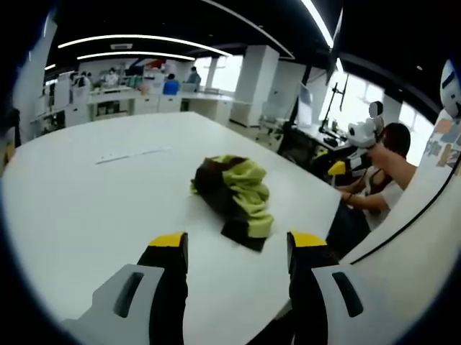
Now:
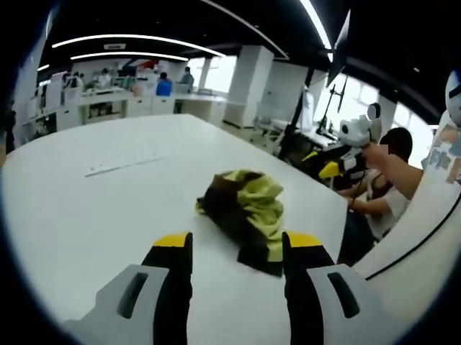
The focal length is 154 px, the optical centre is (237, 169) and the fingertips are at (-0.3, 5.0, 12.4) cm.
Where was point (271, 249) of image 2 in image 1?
[252, 225]
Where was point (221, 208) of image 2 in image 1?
[211, 188]
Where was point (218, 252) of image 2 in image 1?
[207, 227]
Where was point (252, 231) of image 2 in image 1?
[236, 208]
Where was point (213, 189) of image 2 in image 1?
[203, 170]
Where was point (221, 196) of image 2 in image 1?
[211, 177]
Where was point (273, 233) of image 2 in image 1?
[255, 212]
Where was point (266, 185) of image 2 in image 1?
[250, 168]
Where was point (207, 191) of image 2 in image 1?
[197, 171]
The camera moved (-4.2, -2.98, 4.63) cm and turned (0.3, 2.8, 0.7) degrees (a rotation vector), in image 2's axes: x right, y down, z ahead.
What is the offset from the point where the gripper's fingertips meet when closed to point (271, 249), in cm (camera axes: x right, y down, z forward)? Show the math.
In image 1: (252, 225)
Lens distortion: too large to triangulate
Depth ≈ 23.5 cm
Right of the camera ≈ 6.0 cm
Down from the camera ≈ 13.9 cm
Offset = (right, down, depth) - fingertips = (6.0, 13.9, 23.5) - (-0.3, 5.0, 12.4) = (6.3, 8.9, 11.1) cm
If I closed now, would that point be between the fingertips? no
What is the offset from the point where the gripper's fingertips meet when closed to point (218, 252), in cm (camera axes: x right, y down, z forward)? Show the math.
In image 1: (207, 227)
Lens distortion: too large to triangulate
Depth ≈ 23.9 cm
Right of the camera ≈ -3.2 cm
Down from the camera ≈ 14.5 cm
Offset = (right, down, depth) - fingertips = (-3.2, 14.5, 23.9) - (-0.3, 5.0, 12.4) = (-2.9, 9.5, 11.5) cm
If I closed now, would that point be between the fingertips? no
